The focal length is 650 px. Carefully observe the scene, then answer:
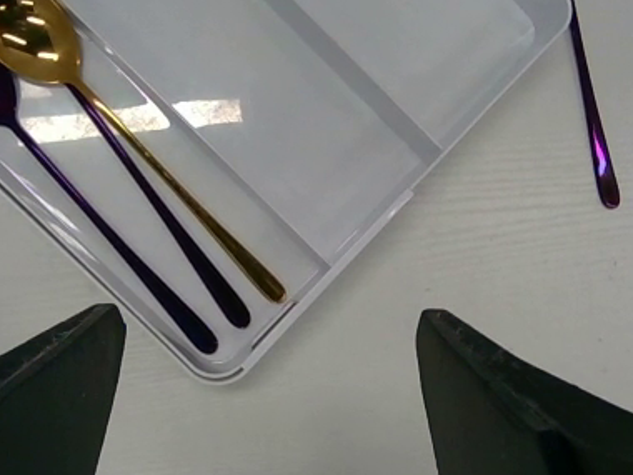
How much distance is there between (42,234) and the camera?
32.9cm

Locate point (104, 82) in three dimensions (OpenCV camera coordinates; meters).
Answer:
(-0.109, -0.080, 0.331)

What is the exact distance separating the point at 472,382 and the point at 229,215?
24.5cm

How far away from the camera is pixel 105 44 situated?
12.92 inches

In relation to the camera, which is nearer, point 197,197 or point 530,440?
point 530,440

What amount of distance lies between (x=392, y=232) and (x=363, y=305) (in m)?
0.042

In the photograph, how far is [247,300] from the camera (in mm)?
338

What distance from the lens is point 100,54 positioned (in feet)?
1.088

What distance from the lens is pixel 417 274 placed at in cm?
35.5

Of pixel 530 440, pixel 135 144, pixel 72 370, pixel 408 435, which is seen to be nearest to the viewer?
pixel 530 440

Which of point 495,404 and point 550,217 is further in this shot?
point 550,217

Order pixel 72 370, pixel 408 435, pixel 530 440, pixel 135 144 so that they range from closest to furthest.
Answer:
pixel 530 440
pixel 72 370
pixel 135 144
pixel 408 435

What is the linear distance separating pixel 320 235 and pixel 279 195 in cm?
3.0

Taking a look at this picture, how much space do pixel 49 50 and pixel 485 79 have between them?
0.227 m

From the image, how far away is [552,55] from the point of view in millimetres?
369

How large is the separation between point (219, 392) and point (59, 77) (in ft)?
0.583

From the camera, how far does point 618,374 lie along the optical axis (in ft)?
1.209

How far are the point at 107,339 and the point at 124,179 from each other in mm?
206

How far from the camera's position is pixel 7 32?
300 millimetres

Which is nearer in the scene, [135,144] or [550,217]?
[135,144]

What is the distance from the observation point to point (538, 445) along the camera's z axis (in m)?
0.078

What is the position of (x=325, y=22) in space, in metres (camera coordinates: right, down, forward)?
(0.005, -0.114, 0.349)

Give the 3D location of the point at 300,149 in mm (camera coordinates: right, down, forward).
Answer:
(-9, -46, 344)
